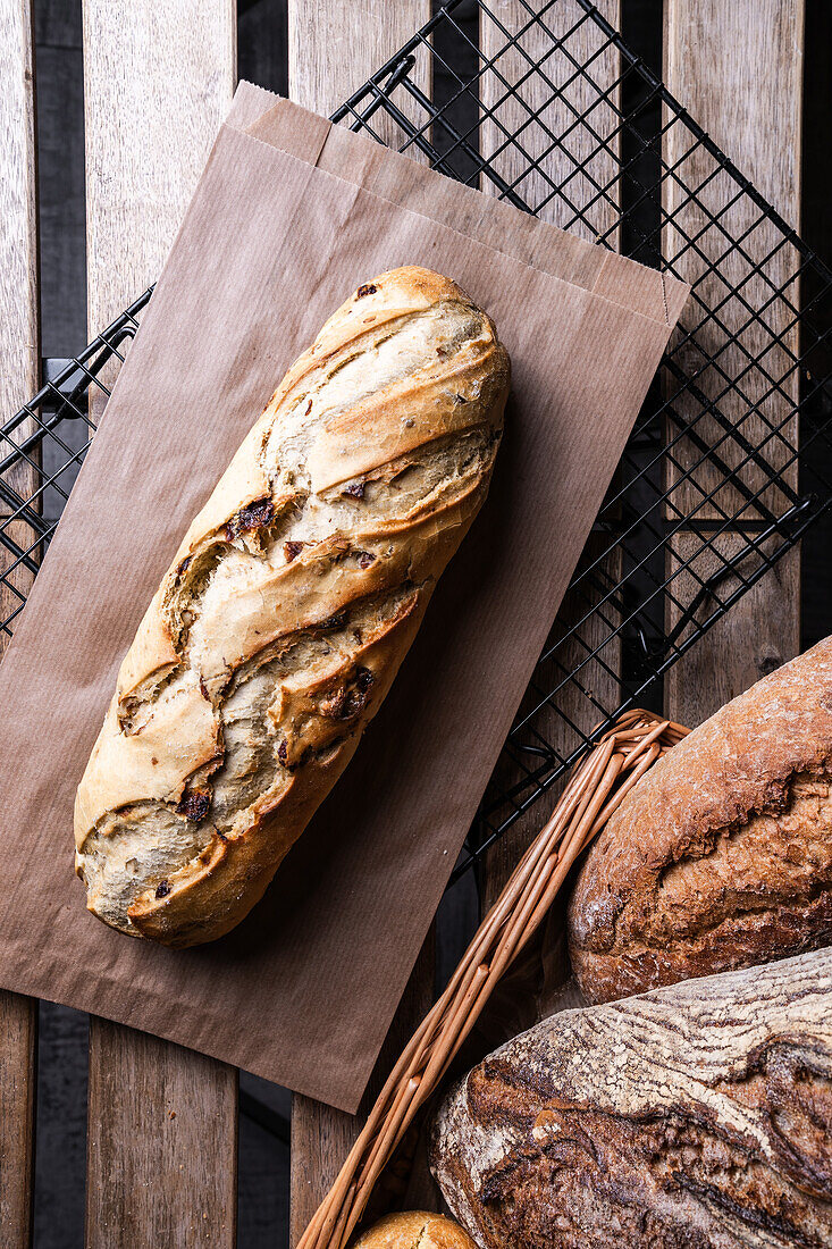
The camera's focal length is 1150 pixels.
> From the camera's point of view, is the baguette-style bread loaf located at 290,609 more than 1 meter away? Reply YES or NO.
NO
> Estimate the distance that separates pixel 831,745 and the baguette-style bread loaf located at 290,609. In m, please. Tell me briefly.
Pixel 831,745 and the baguette-style bread loaf located at 290,609 are 0.208 meters apart.
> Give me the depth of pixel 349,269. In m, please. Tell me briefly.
Looking through the camera, pixel 349,269 is about 0.509 meters away.
